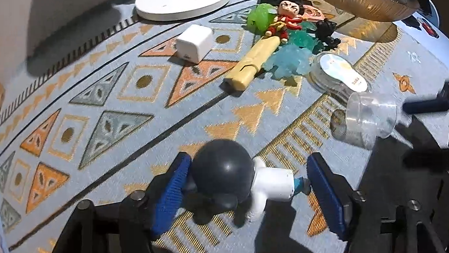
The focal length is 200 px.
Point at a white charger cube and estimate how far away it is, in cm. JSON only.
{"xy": [194, 43], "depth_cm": 17.4}
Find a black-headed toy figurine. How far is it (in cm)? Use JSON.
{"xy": [225, 175], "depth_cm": 9.1}
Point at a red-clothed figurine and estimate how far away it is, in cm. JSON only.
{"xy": [290, 9], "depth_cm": 19.7}
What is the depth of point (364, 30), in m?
0.269
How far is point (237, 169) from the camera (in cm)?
9.4
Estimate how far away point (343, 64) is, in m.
0.187
